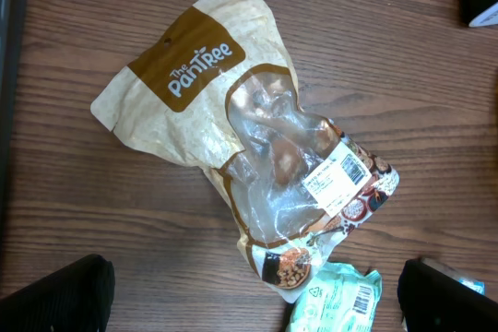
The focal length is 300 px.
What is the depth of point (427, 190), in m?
0.29
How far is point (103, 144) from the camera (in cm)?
23.7
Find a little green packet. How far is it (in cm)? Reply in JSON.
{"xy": [339, 298], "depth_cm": 25.8}
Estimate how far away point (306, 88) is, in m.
0.26
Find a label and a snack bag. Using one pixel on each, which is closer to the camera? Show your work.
Label: at (337, 179), depth ≈ 23.3 cm
Snack bag: at (198, 106), depth ≈ 19.9 cm
Compare the depths: 19.9 < 23.3
Closer: snack bag
